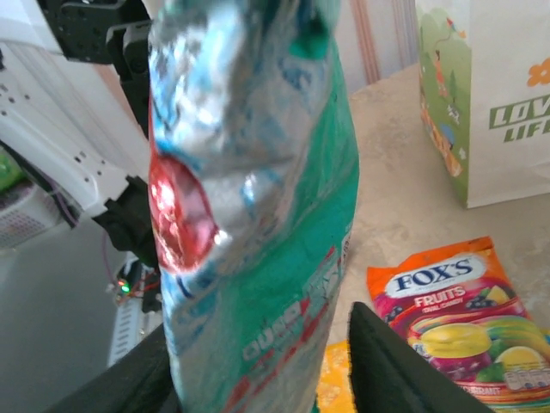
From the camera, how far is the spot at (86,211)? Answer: roughly 44.8 cm
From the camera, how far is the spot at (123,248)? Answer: roughly 49.6 cm
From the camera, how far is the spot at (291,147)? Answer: roughly 5.6 cm
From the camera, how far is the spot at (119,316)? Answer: roughly 51.3 cm
